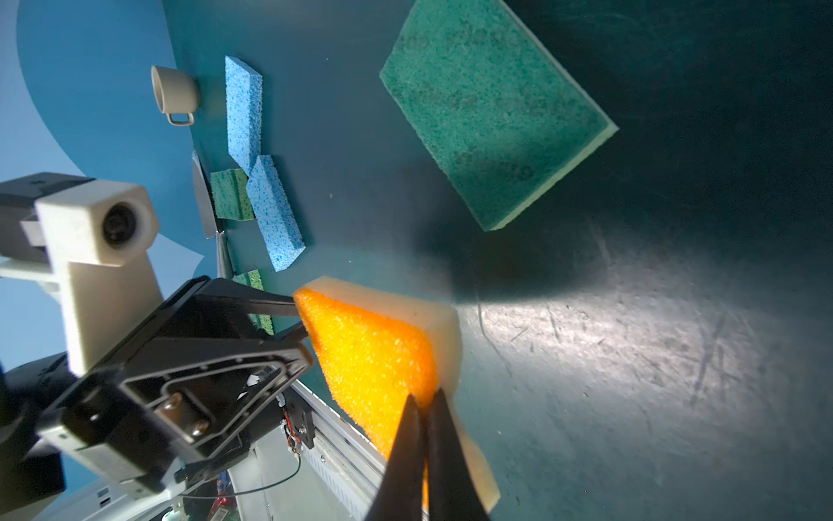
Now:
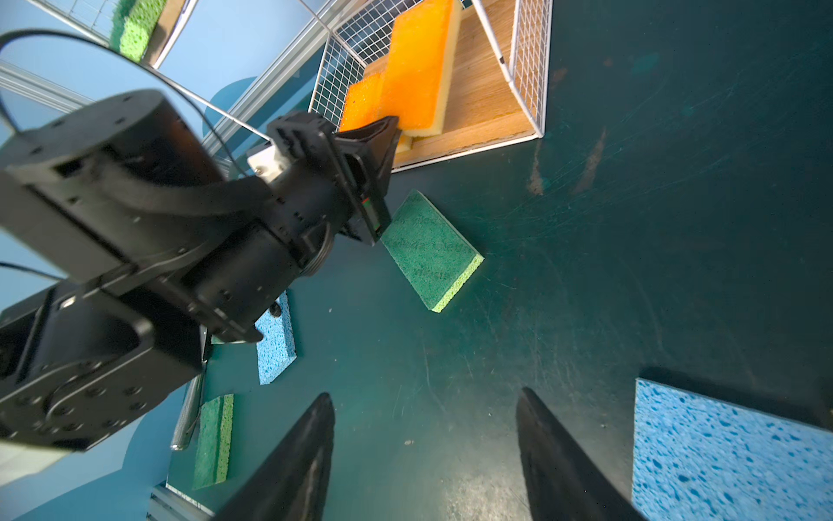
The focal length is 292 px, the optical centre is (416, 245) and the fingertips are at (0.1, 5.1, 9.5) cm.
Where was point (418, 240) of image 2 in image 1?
[461, 88]
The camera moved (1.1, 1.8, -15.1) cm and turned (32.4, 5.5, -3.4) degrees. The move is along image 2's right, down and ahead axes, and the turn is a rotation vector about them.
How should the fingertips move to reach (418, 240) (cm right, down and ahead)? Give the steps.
In image 1: (461, 88)
Lens distortion: small
Corrected for the turn = (461, 88) rotated by (-32.4, -5.5, 3.4) degrees = (432, 268)
Shift in y = 268 - 240 = 28 px
Pixels from centre = 268 - 245 = 23 px
Depth = (focal length × move down - pixels from centre × move ahead) / shift = (292 × 1.8 - 23 × (-15.1)) / 28 = (525.6 - (-347.3)) / 28 = 872.9 / 28 = 31.2 cm
Right of the camera = (x - centre x) × depth / focal length = (418 - 416) × 31.2 / 292 = 0.2 cm
Down from the camera = (y - centre y) × depth / focal length = (240 - 245) × 31.2 / 292 = -0.5 cm
From the fingertips = (right, down, depth) - fingertips = (0.2, -0.5, 31.2) - (0.1, 5.1, 9.5) = (0.1, -5.6, 21.7) cm
Would closing now pinch that exact spot? no
